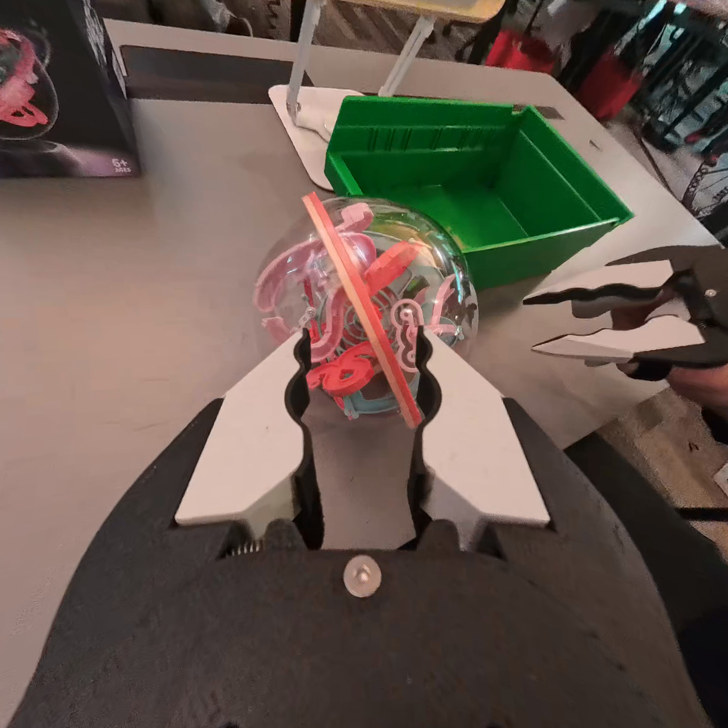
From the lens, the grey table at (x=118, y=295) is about 26.9 centimeters away.
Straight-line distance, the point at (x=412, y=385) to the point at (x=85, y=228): 34.5 centimeters.
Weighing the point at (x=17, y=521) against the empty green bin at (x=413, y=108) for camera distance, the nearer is the point at (x=17, y=521).
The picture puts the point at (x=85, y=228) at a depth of 28.8 centimeters.
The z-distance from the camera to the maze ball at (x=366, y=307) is 13.6 centimeters.
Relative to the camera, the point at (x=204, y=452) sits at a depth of 7.5 centimeters.
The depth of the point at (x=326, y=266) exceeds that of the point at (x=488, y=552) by 9.4 centimeters.
